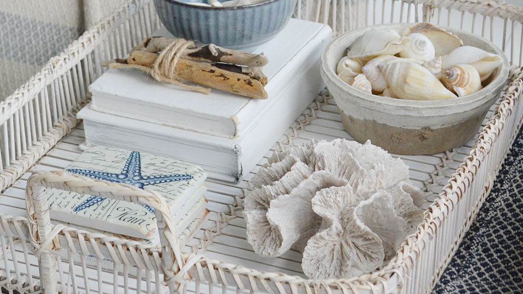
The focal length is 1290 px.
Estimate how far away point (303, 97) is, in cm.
115.7
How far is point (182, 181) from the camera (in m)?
1.00
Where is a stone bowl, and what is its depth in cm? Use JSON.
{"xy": [410, 114], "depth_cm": 104.5}
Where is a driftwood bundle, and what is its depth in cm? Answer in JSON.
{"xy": [199, 67], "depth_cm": 106.9}
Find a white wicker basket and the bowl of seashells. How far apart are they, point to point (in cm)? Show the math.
White wicker basket: pixel (219, 259), depth: about 97.8 cm
Bowl of seashells: pixel (412, 85), depth: about 104.5 cm
Difference in the image plane: about 20.5 cm
Depth difference = 104.5 - 97.8 = 6.7 cm
Distance = sqrt(difference in the image plane^2 + depth difference^2) = sqrt(20.5^2 + 6.7^2) = 21.6 cm
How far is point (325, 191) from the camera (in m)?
0.95
